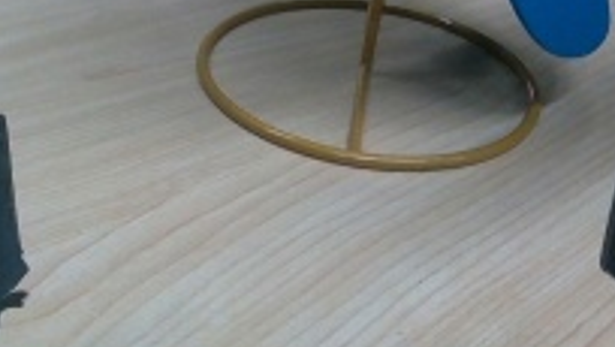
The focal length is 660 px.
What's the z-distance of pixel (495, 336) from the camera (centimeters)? It's roughly 19.6 centimeters from the lens.
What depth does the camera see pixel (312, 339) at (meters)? About 0.187 meters.
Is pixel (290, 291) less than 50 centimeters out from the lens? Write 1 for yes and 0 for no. 1
